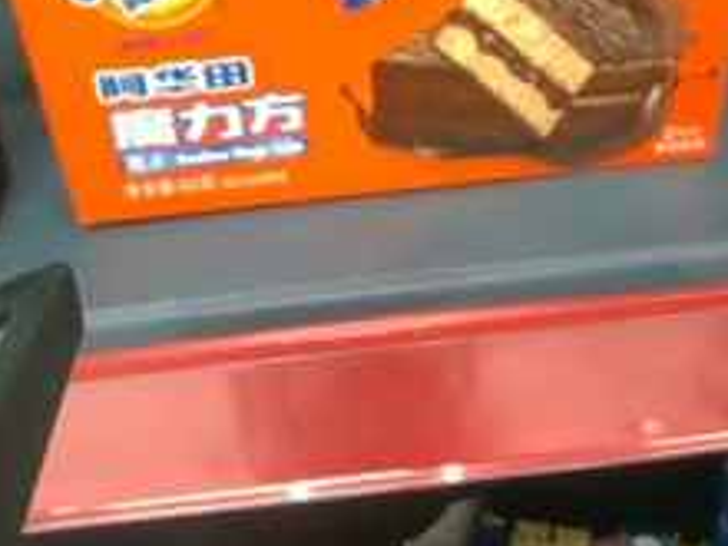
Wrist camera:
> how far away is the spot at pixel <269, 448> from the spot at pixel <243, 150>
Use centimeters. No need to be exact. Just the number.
8
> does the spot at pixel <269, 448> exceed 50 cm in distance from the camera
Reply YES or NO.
NO
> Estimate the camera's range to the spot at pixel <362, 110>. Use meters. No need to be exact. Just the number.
0.28
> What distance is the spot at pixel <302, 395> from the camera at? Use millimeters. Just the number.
252
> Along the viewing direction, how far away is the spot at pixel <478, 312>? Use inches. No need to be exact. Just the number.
10
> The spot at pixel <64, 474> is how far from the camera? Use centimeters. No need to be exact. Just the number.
26
